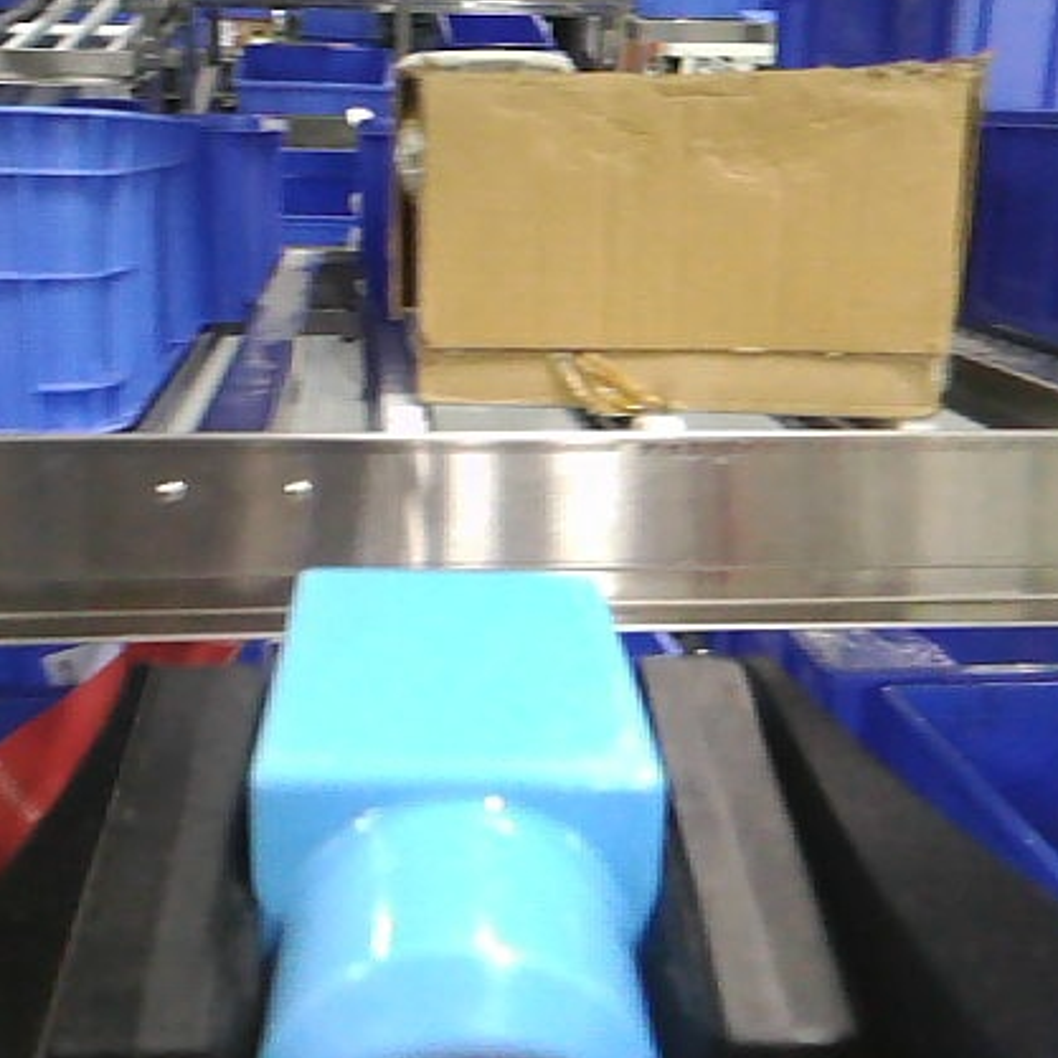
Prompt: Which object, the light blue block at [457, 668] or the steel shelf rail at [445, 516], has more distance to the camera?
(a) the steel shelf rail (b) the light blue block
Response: a

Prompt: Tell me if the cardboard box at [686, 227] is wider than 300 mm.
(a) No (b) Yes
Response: a

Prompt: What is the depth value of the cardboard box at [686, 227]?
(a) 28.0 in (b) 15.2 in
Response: a

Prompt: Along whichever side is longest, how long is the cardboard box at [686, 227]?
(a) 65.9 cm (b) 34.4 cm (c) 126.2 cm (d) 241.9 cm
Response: b

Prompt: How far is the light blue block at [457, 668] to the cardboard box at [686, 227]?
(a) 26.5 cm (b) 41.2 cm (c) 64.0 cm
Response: c

